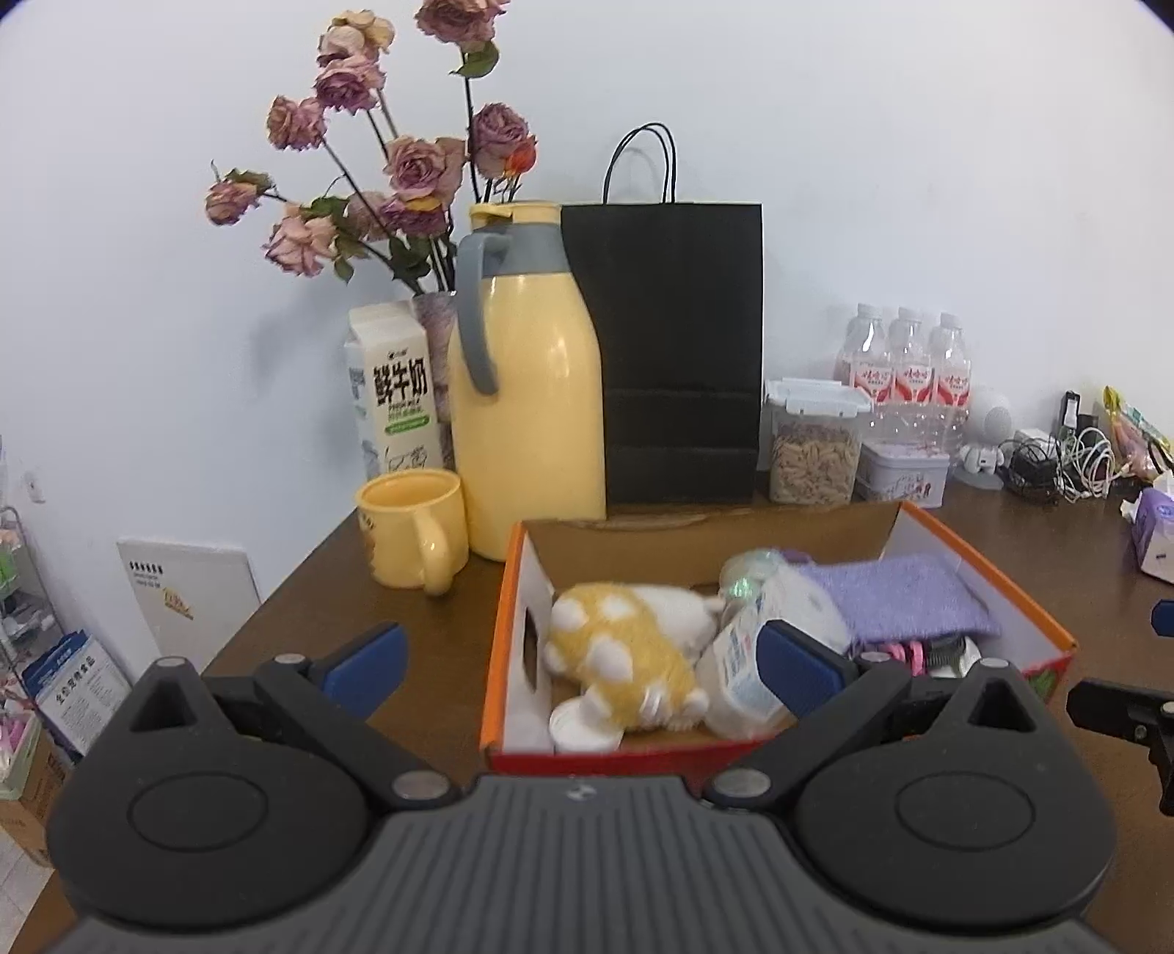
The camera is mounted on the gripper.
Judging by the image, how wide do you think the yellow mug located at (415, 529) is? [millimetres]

92 millimetres

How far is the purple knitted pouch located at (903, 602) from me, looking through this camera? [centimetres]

29.8 centimetres

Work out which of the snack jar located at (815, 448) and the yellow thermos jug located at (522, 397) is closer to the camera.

The yellow thermos jug

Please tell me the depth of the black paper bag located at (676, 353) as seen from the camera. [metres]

0.551 metres

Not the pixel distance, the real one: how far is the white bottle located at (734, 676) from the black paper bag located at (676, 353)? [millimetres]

371 millimetres

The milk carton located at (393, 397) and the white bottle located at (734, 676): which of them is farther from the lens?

The milk carton

